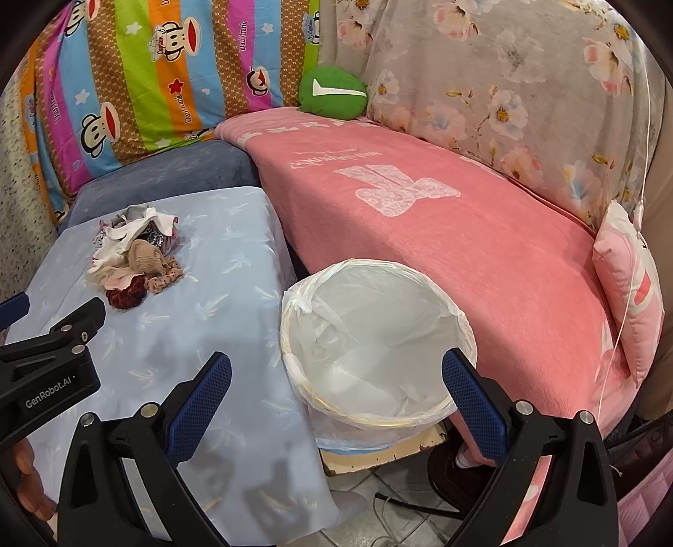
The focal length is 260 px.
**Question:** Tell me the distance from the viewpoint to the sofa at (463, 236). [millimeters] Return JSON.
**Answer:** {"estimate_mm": 437}

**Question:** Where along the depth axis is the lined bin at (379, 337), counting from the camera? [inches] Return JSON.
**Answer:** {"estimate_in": 19.2}

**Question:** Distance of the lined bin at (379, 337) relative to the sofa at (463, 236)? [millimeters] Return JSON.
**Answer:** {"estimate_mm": 249}

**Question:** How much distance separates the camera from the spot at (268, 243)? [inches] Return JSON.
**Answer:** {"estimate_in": 17.2}

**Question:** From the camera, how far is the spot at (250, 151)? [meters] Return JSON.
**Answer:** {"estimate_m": 0.761}

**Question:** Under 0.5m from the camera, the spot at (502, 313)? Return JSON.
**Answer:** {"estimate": true}

